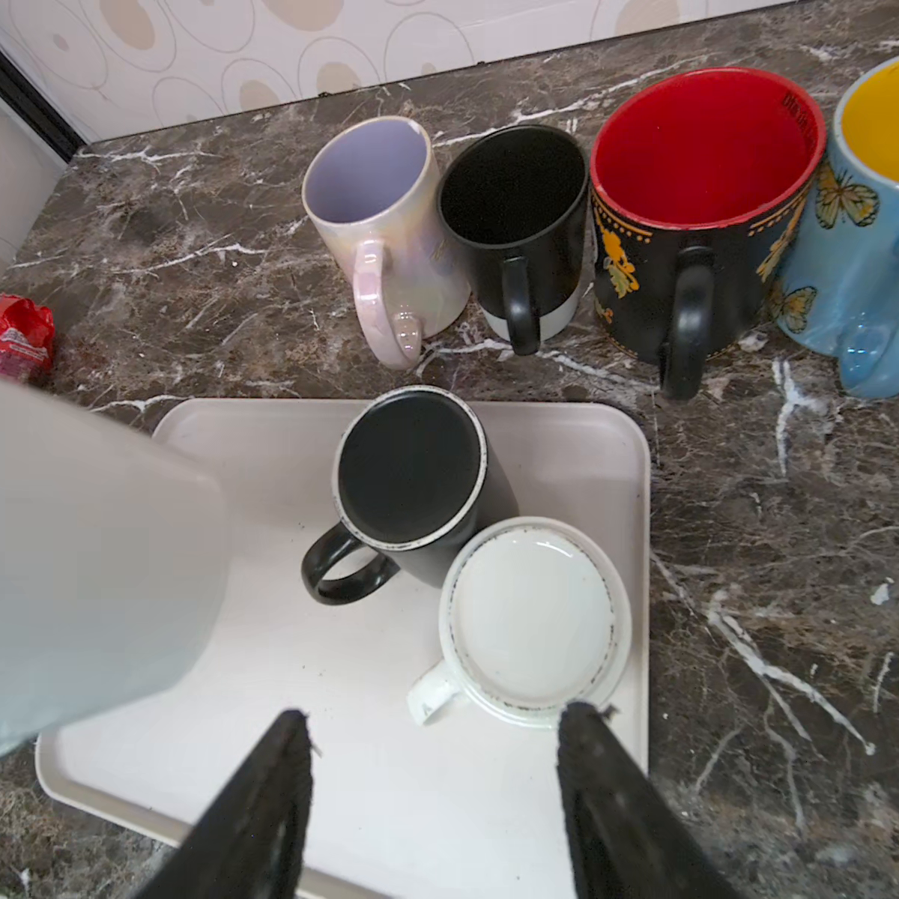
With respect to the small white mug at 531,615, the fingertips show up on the left side of the frame.
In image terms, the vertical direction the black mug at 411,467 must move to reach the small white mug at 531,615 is down.
